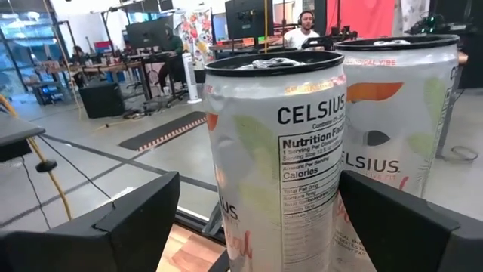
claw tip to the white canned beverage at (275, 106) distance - 0.041 meters
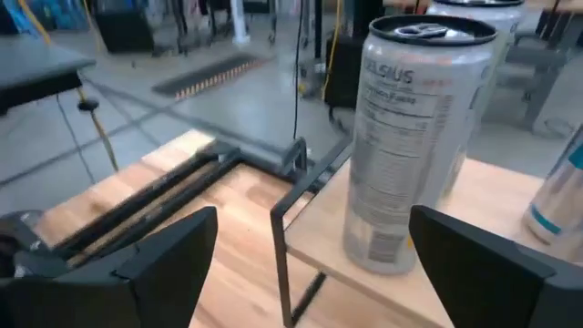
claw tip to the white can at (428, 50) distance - 0.081 meters
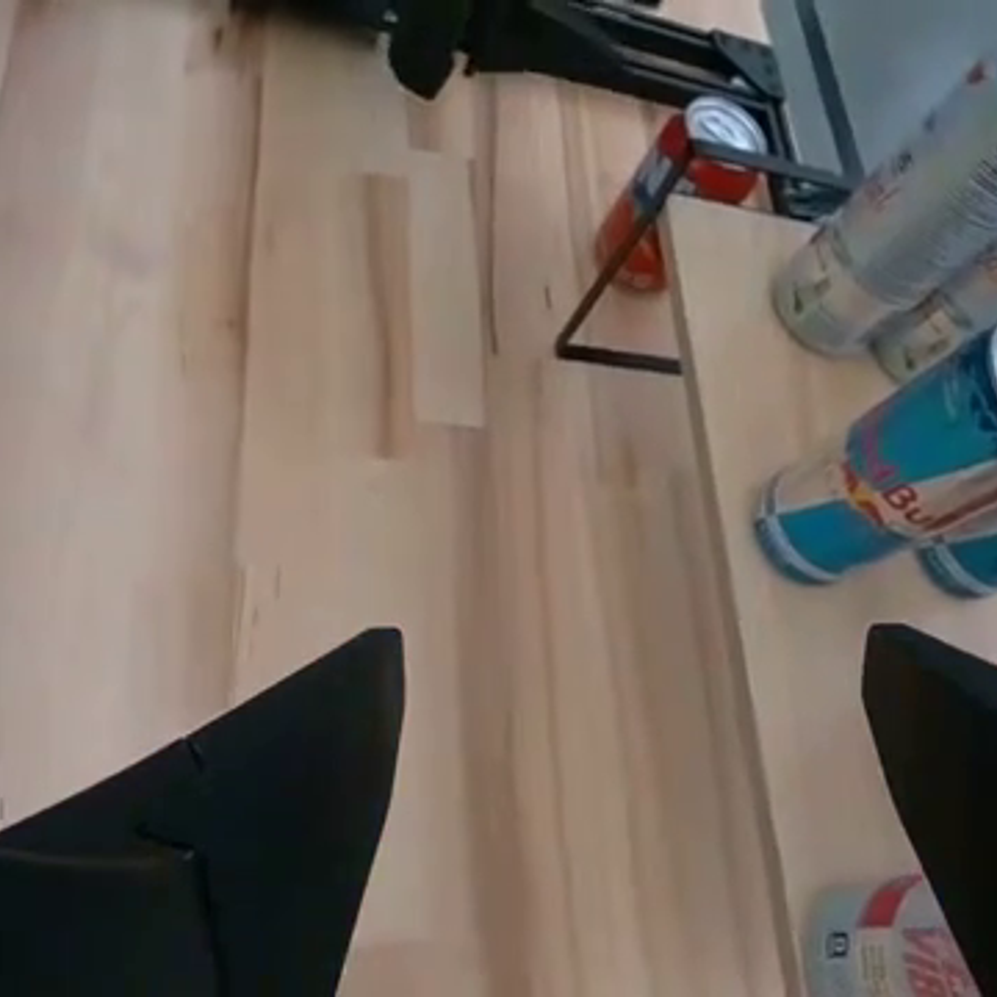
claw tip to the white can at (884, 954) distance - 0.228 meters
